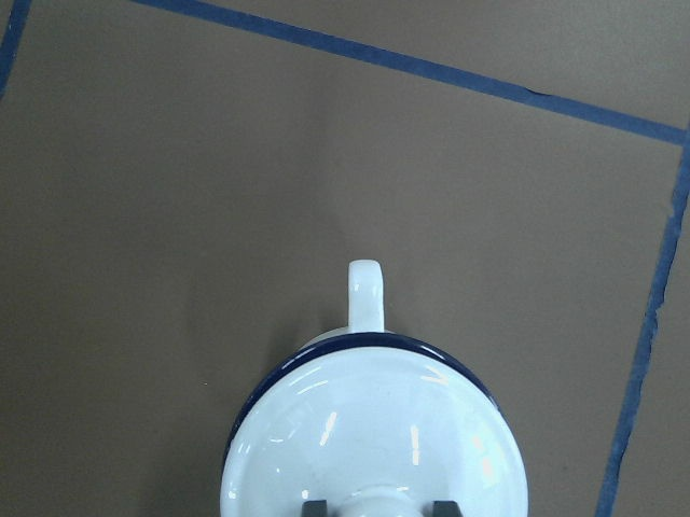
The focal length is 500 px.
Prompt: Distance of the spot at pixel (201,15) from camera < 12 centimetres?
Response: No

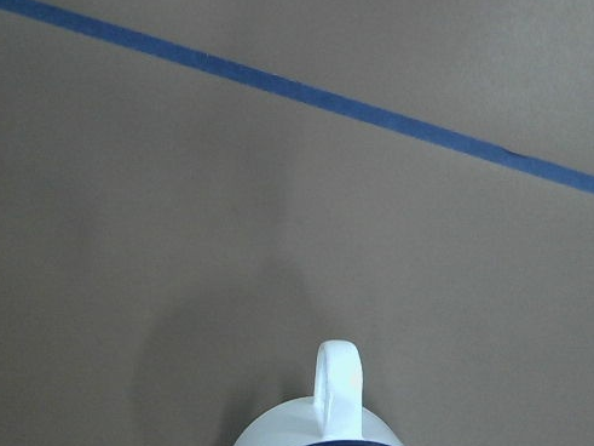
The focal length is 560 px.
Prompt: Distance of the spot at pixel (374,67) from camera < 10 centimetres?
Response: No

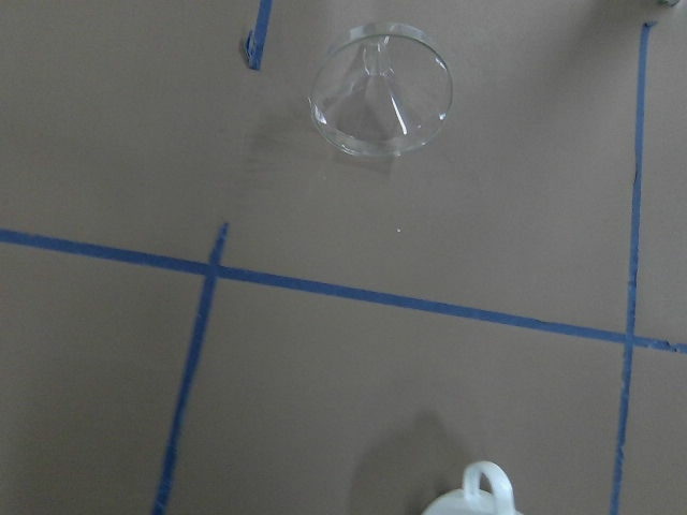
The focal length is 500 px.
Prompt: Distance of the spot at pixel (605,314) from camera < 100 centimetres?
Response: Yes

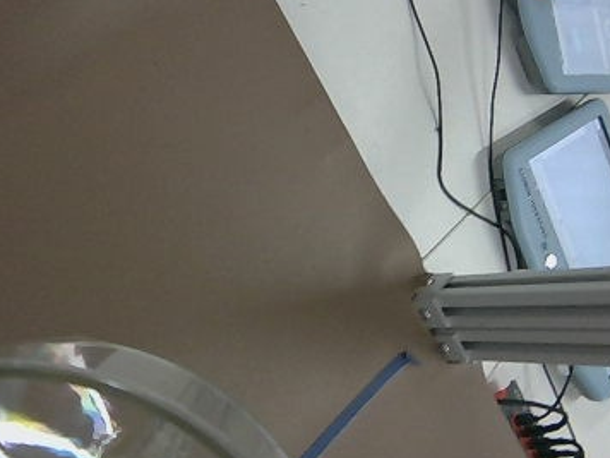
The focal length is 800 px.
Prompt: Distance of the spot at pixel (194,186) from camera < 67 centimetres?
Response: Yes

